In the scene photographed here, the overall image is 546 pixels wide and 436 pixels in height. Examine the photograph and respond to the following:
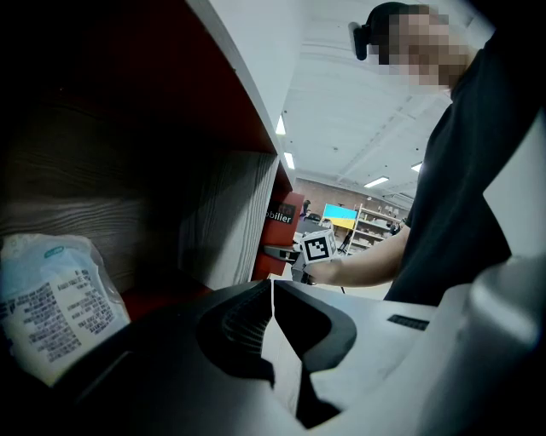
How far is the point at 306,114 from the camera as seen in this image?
1.862 meters

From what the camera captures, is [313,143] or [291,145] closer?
[313,143]

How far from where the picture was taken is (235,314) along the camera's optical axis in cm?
6.3

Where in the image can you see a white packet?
[52, 298]

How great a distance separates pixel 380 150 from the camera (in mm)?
2059

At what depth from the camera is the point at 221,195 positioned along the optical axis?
0.513 feet

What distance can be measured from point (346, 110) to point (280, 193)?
2.197 m

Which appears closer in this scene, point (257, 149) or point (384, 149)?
point (257, 149)

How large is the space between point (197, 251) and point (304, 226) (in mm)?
2319

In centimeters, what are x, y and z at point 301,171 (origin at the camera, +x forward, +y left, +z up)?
(437.0, -97.6, 165.6)

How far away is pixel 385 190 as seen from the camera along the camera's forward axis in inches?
149.53

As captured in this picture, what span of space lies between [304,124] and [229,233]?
2.834 meters

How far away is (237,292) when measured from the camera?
3.26 inches

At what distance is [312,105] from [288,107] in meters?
0.414

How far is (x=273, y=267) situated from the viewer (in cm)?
37.9

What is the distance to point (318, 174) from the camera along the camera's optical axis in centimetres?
418.4

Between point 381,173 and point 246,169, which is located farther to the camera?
point 381,173

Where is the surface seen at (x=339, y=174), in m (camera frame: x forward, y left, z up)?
(3.940, -2.211, 1.453)
